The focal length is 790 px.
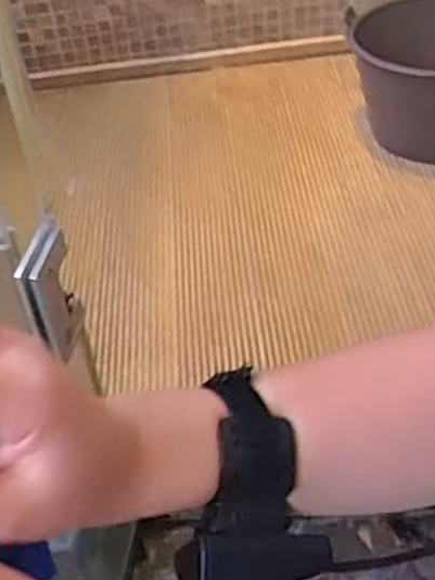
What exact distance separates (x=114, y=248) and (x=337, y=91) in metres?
0.500

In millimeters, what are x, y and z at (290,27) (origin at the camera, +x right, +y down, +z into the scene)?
(136, -494, 1453)

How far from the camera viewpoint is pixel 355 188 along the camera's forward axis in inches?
44.13

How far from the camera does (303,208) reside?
3.627ft

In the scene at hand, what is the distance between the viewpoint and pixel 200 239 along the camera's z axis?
42.93 inches

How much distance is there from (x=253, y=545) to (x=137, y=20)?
1.214 metres

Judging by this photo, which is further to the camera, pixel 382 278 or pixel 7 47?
pixel 382 278

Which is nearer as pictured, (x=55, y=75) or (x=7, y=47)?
(x=7, y=47)

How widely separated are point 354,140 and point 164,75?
40.1 cm

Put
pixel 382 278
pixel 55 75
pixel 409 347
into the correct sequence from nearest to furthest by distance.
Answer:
pixel 409 347
pixel 382 278
pixel 55 75

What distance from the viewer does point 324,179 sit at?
3.743 feet

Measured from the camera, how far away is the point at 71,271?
1.042m

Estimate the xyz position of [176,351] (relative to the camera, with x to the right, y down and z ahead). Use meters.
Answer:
(-0.049, 0.071, 0.933)

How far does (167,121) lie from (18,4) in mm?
360

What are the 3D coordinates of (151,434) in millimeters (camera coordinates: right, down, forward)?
(-30, 64, 358)

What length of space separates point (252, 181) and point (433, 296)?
1.034 feet

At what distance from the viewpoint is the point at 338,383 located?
1.268 ft

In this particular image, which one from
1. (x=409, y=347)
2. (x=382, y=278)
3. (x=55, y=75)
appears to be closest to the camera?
(x=409, y=347)

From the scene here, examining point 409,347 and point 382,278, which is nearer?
point 409,347

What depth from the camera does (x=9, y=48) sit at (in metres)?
0.421

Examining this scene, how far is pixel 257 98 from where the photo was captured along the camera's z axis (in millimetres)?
1328

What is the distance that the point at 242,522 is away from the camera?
1.244 ft

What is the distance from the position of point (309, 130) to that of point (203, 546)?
3.150ft
